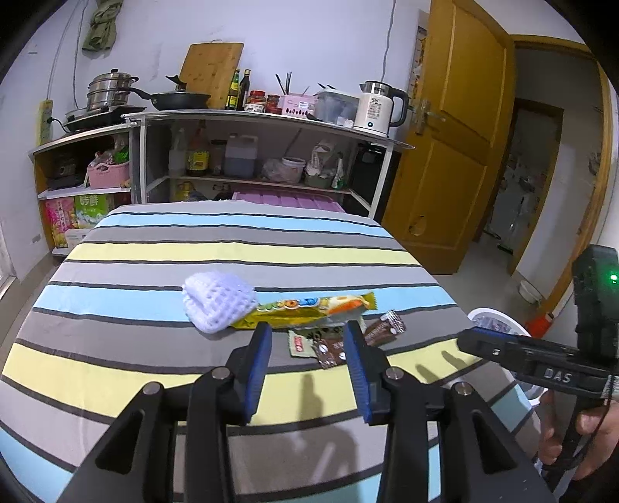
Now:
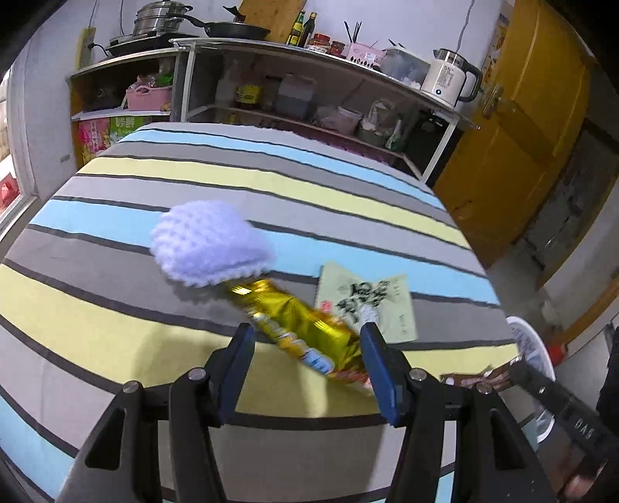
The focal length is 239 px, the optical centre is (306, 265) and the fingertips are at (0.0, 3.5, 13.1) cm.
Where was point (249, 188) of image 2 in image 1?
[219, 260]
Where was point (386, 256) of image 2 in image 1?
[339, 292]
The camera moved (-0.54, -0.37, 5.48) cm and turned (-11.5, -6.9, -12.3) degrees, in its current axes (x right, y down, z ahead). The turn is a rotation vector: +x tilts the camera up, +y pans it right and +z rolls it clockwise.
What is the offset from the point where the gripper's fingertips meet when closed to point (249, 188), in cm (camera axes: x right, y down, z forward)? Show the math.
Same point in image 1: (219, 260)
Lens distortion: small
With the camera's turn undone = (219, 260) rotated by (11.5, 6.9, 12.3) degrees = (256, 197)
Disparity in y = 197 - 188 = 9 px, too small to triangulate
Depth by eye ≈ 23.8 cm
Right of the camera ≈ -6.0 cm
Down from the camera ≈ -8.1 cm
Offset = (right, down, depth) - fingertips = (-6.0, -8.1, 23.8) - (0.0, 3.5, 13.1) = (-6.0, -11.6, 10.7) cm
Is that point where the fingertips would close? no
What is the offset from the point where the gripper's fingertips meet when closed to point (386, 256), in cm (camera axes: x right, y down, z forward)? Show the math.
Same point in image 1: (339, 292)
Lens distortion: too large to triangulate
Depth by eye ≈ 22.6 cm
Right of the camera ≈ 7.9 cm
Down from the camera ≈ -0.9 cm
Offset = (right, down, depth) - fingertips = (7.9, -0.9, 22.6) - (0.0, 3.5, 13.1) = (7.9, -4.4, 9.5) cm
Is that point where the fingertips would close? no
